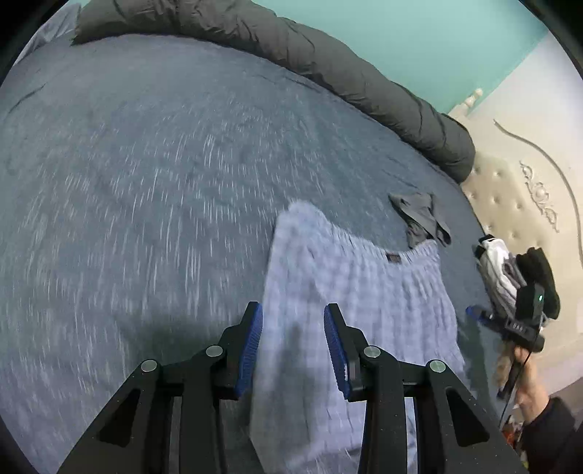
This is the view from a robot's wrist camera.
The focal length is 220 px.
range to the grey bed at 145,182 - 5.8 inches
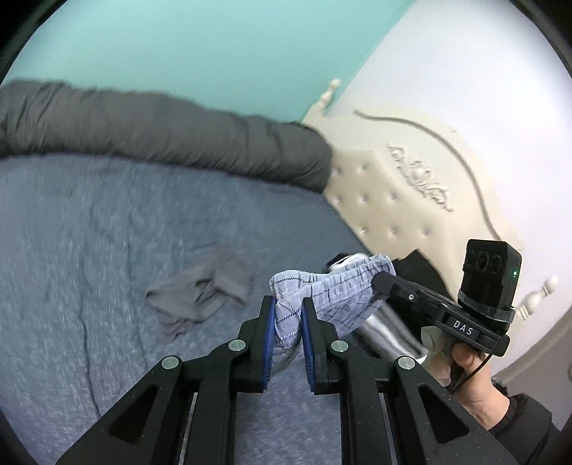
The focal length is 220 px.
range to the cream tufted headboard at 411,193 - 28.8 inches
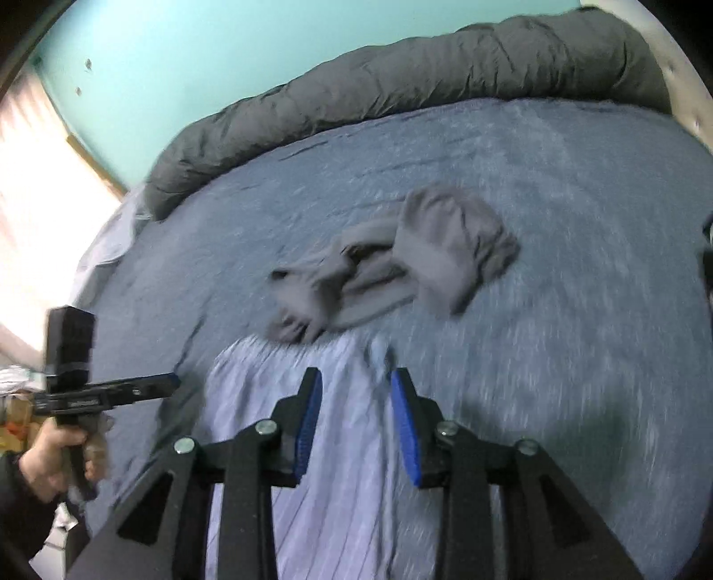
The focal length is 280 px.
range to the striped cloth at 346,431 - 6.5 inches
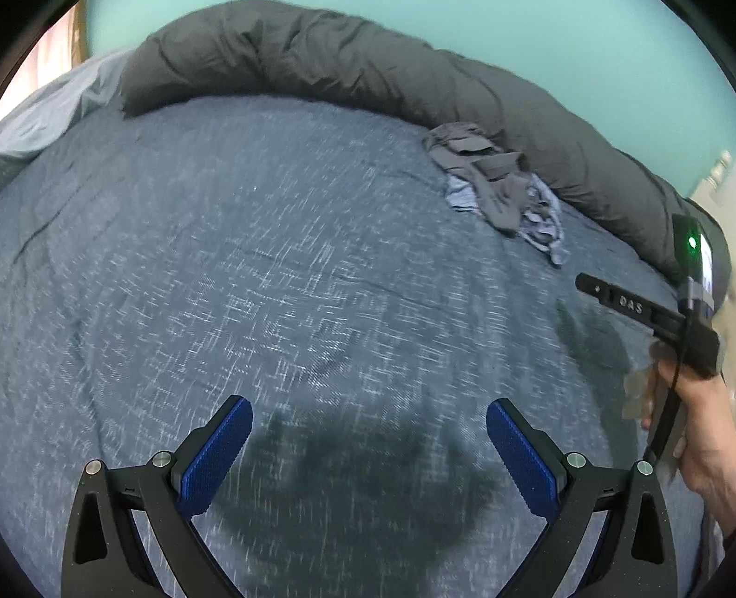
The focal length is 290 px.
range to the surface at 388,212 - 10.7 inches
